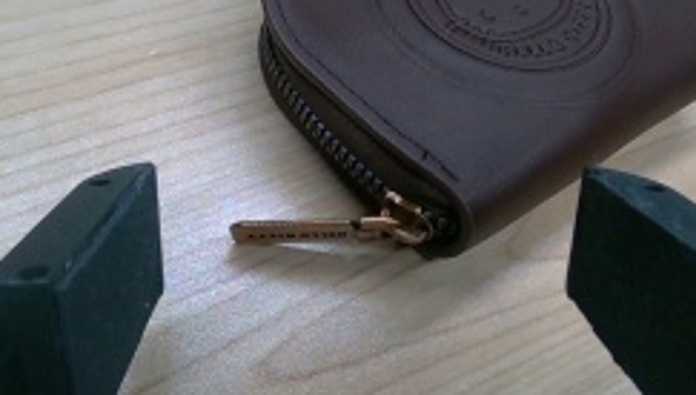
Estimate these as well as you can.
<question>In terms of distance from the camera, does pixel [107, 261] exceed pixel [663, 55]? True or false?</question>
<answer>false</answer>
<question>what depth is the brown coin pouch near [494, 27] at
(in m)</question>
<answer>0.137 meters</answer>
<question>Which of pixel [21, 382] or pixel [305, 30] is the shorter distance from the camera?</question>
<answer>pixel [21, 382]</answer>
<question>depth of pixel [551, 75]
(in m)</question>
<answer>0.133 meters</answer>
<question>Tell me how far into the scene pixel [310, 21] sits, measured from the camera. (in m)</question>
<answer>0.128 meters</answer>
<question>How distant is the brown coin pouch near [494, 27] from pixel [310, 21]? (in m)</question>
<answer>0.041 meters</answer>
<question>Checking: how far is pixel [399, 1] from my camera right now? (in m)</question>
<answer>0.136 meters</answer>
